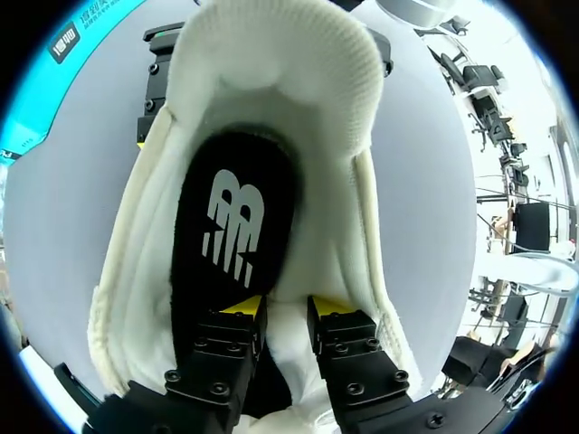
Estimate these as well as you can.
Q1. Checking: how far is the spot at pixel (x=409, y=257) from my camera right now?
A1. roughly 6.6 inches

Q2. Checking: how far is the spot at pixel (x=421, y=268) from my camera right now?
A2. roughly 6.8 inches

Q3. If I'm looking through this camera, how far away is the spot at pixel (x=442, y=166)?
A3. roughly 7.5 inches

Q4. Report the depth value at the spot at pixel (x=446, y=159).
A4. roughly 7.7 inches

Q5. Please report the distance between the lens and the spot at pixel (x=396, y=104).
A5. roughly 6.8 inches

Q6. Work out how far the spot at pixel (x=396, y=104) is from the spot at pixel (x=442, y=166).
A6. roughly 4.2 inches

Q7. At what distance from the camera does the spot at pixel (x=388, y=113) appear?
A7. roughly 6.6 inches

